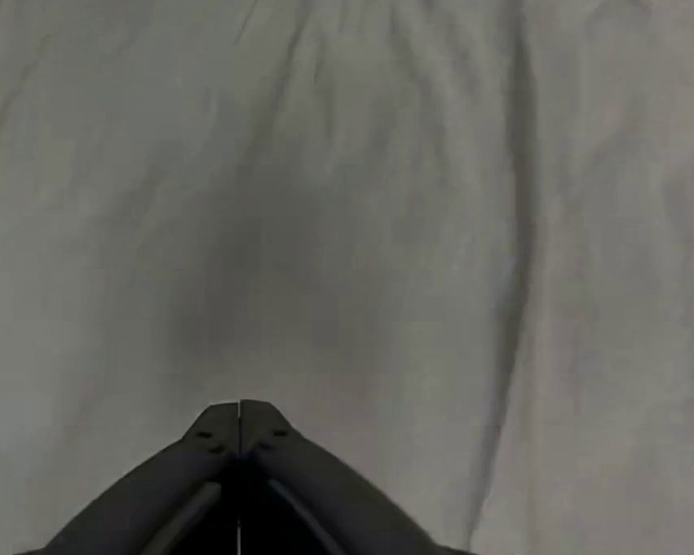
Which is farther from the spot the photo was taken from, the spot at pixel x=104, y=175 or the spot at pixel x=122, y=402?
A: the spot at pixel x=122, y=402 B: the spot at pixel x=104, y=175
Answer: B
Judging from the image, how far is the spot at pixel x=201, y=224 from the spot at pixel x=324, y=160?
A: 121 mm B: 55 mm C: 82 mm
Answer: C
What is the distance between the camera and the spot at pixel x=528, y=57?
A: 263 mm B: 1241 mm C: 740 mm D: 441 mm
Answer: A
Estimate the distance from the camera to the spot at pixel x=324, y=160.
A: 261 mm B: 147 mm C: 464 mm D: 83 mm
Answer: A
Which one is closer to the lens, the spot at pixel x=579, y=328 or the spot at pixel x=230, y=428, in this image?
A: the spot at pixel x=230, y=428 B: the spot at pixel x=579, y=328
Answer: A
